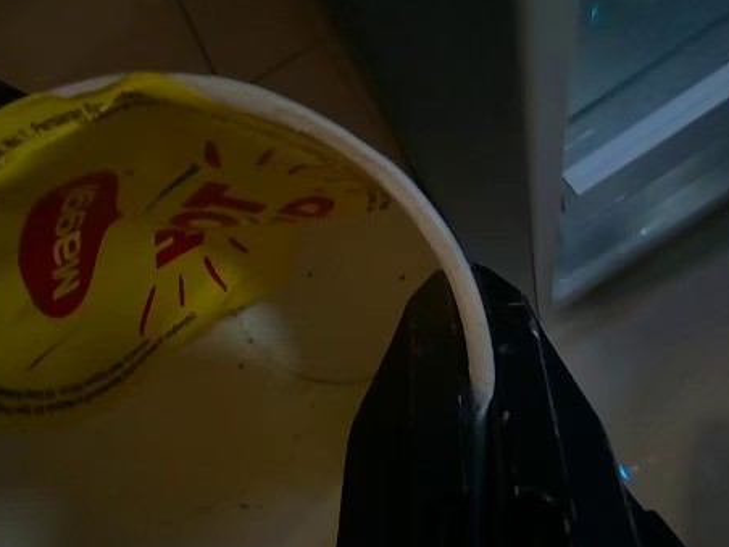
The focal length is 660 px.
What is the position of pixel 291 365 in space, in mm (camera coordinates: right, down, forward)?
(-16, 21, 154)

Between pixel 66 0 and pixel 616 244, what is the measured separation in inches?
28.81

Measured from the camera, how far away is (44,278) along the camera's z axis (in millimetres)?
99

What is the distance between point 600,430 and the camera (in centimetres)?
7.0

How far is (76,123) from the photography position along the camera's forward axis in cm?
8.0

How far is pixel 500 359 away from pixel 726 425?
0.501 metres

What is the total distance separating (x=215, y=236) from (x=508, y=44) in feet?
0.218

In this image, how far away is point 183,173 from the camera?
0.335 feet

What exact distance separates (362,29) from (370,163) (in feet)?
0.101

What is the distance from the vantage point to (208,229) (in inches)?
4.97

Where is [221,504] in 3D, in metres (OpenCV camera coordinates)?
(-0.028, 0.045, 0.135)

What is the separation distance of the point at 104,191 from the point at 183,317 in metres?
0.047

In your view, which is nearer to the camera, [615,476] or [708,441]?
[615,476]

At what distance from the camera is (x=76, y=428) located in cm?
11.8

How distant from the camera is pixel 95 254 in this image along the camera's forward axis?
107 millimetres

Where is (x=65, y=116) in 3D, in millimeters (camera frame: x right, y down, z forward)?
(-35, -18, 78)

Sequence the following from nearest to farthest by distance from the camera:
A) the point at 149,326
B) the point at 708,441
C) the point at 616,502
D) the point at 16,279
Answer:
the point at 616,502 < the point at 16,279 < the point at 149,326 < the point at 708,441

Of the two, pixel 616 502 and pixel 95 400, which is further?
pixel 95 400

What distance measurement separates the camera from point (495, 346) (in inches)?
3.09

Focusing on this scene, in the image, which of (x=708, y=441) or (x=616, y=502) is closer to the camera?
(x=616, y=502)

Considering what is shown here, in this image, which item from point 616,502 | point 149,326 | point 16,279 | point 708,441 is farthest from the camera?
point 708,441

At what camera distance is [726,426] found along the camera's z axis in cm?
48.9

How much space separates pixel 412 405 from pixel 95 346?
0.069 m
